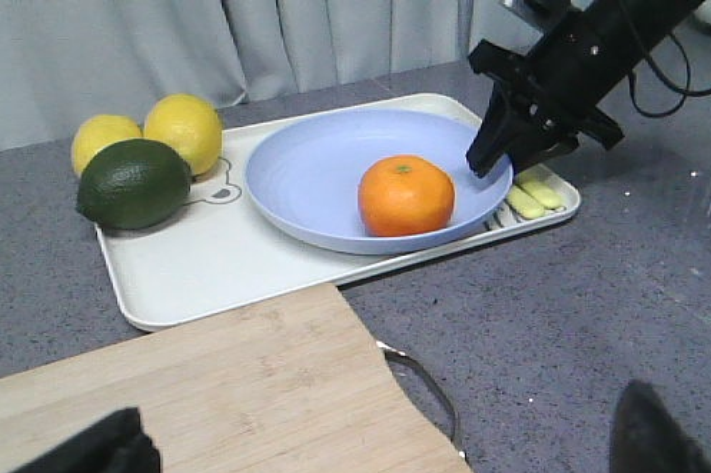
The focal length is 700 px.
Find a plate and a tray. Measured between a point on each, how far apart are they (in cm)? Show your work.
Plate: pixel (303, 175), depth ≈ 64.3 cm
Tray: pixel (218, 257), depth ≈ 54.2 cm
Offset in the image plane ≈ 9.9 cm
Depth offset = 64.3 - 54.2 = 10.1 cm
Distance = √(offset in the image plane² + depth offset²) = √(9.9² + 10.1²) = 14.1 cm
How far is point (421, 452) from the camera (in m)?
0.384
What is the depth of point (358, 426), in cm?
39.8
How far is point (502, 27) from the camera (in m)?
0.885
